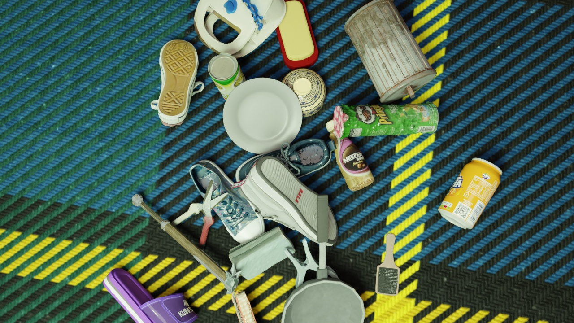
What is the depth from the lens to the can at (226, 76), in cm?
92.4
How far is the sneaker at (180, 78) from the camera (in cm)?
94.9
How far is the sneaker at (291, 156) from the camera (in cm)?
91.4
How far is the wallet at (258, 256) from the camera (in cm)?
89.1
